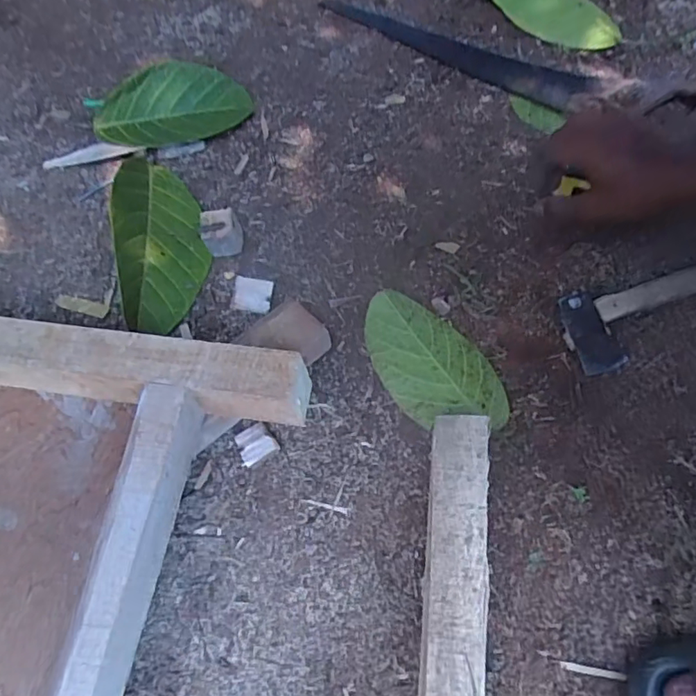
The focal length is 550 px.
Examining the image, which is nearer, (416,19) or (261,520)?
(261,520)

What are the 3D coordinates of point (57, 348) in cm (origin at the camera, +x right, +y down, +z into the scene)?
(-21.4, 0.0, 40.7)

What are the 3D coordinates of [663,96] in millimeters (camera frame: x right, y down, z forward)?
(356, -283, 623)

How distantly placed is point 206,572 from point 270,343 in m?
0.188

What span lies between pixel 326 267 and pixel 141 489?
0.288m

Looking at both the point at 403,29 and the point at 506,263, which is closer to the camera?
the point at 506,263

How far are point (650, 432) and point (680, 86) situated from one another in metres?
0.424

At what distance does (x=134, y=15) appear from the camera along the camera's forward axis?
2.451 ft

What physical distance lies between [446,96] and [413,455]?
0.447 meters

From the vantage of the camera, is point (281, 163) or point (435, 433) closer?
point (435, 433)

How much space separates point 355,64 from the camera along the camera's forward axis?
2.246 feet

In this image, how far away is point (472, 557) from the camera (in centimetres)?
36.7

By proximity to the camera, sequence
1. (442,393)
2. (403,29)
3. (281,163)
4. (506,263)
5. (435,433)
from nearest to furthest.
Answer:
(435,433) < (442,393) < (506,263) < (281,163) < (403,29)

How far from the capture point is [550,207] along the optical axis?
47.6 cm

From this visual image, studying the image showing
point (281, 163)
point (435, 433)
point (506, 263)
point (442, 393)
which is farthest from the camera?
point (281, 163)

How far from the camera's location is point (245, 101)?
0.656 metres

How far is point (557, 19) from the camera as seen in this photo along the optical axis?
69.8 centimetres

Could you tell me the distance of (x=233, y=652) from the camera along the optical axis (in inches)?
15.69

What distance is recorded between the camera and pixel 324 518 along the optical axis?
0.440m

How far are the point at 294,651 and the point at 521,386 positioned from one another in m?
0.282

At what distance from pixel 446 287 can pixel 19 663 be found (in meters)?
0.446

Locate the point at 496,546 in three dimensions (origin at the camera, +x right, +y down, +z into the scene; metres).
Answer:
(0.114, 0.153, 0.426)

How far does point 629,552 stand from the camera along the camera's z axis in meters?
0.422
